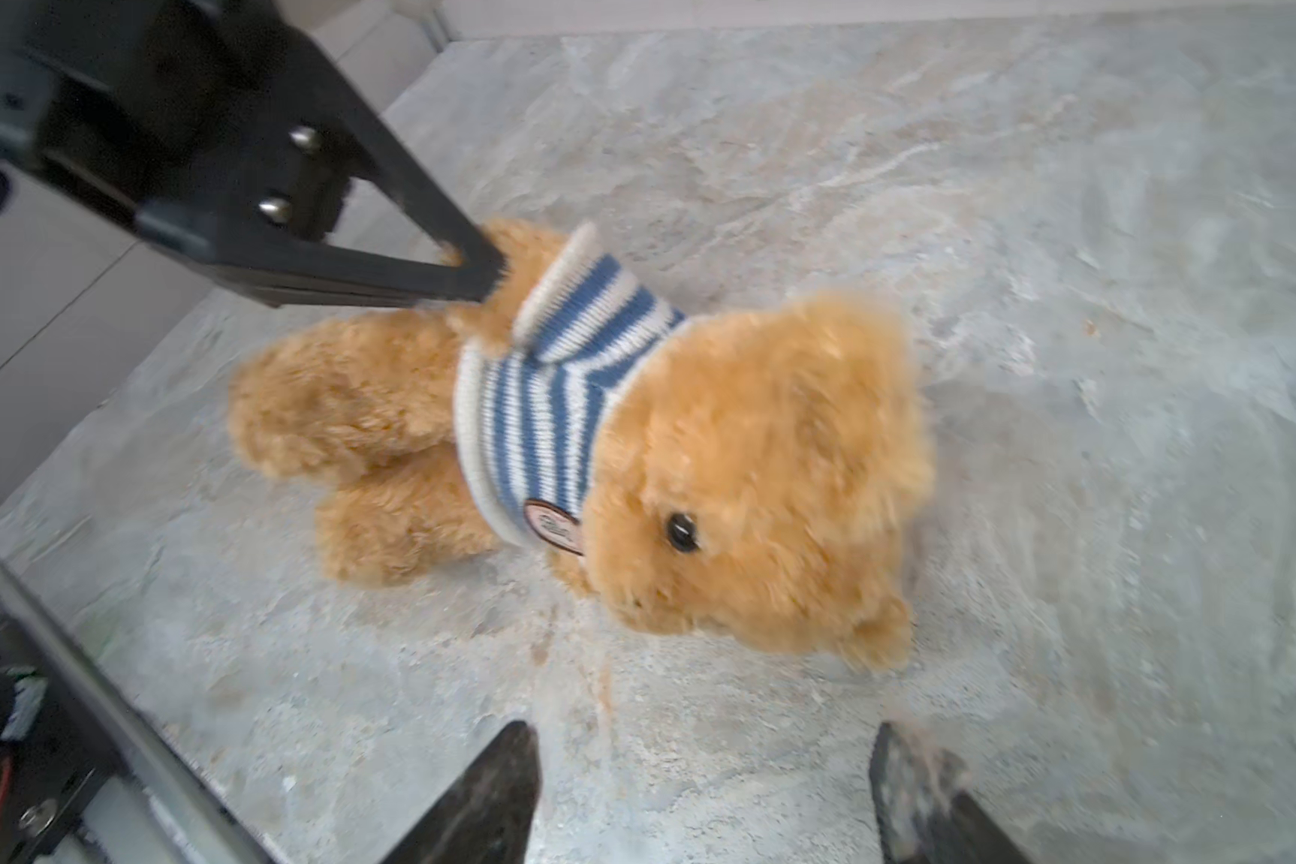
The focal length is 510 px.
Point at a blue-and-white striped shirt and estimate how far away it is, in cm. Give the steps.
Pixel: (533, 401)
Endpoints: (482, 511), (614, 258)
Apparent size = sqrt((614 - 482)^2 + (511 - 258)^2) = 285 px
Physical size: about 10.5 cm
Distance = focal length * physical size / apparent size = 510 * 10.5 / 285 = 18.8 cm
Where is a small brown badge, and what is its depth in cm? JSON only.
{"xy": [553, 523], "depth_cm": 19.6}
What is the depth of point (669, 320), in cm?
18.6
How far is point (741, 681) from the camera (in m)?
0.240
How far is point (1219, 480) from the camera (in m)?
0.230
